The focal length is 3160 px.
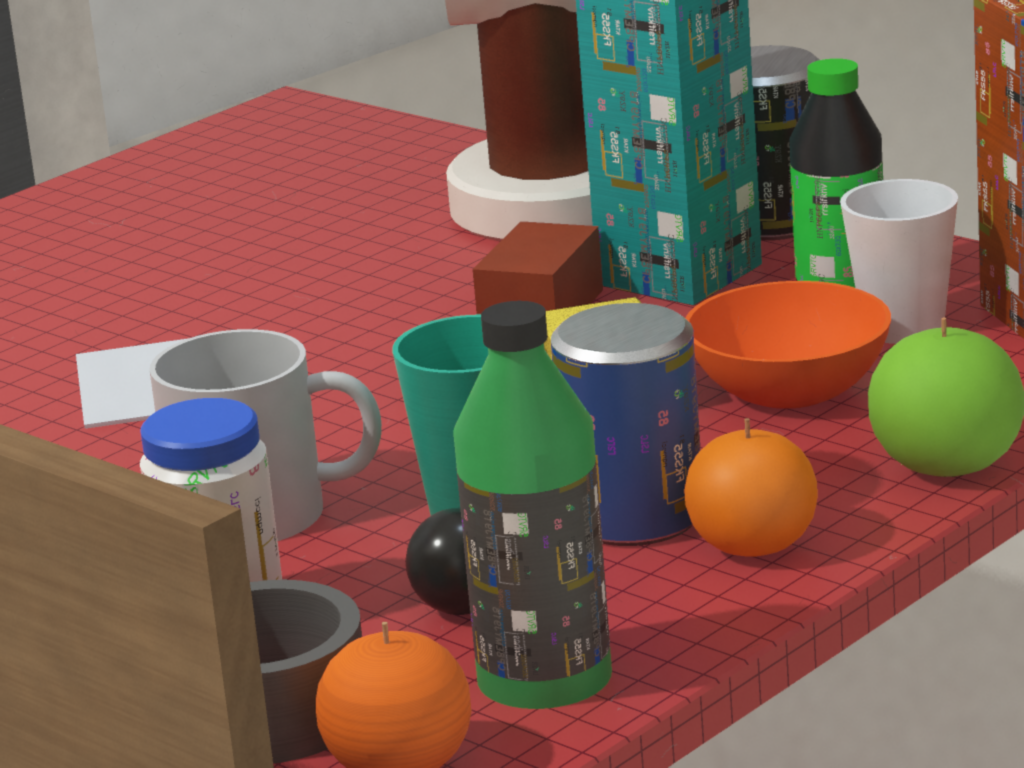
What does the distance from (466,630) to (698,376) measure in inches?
12.68

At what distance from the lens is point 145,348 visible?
194.1 centimetres

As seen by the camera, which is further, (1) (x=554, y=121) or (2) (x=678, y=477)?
(1) (x=554, y=121)

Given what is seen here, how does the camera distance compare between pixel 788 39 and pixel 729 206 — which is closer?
pixel 729 206

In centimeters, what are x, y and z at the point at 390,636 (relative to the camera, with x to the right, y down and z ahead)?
(-5.5, 11.5, 143.7)

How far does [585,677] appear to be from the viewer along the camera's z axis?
4.916 feet

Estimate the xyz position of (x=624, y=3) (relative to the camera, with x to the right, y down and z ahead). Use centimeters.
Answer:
(6.7, -22.7, 188.6)

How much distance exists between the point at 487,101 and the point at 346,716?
0.74 metres

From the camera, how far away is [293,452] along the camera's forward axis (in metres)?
1.68

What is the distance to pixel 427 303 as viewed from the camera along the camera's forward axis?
1978 millimetres

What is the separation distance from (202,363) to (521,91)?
408mm

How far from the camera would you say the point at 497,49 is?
204.1cm

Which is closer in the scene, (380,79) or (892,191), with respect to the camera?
(892,191)

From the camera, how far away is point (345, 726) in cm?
141.6

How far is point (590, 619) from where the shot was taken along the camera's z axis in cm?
149.0

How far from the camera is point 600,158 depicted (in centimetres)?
194.2

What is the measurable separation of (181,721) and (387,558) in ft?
1.30
